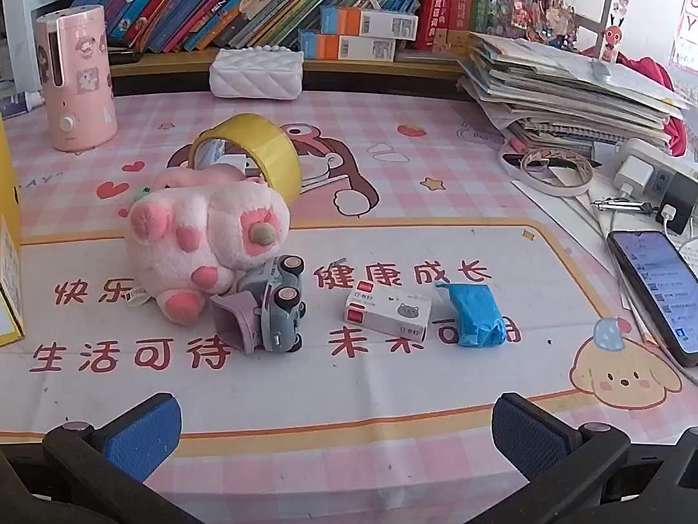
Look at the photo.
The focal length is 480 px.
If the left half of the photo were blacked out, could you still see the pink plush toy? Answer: No
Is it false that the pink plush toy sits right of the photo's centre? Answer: Yes
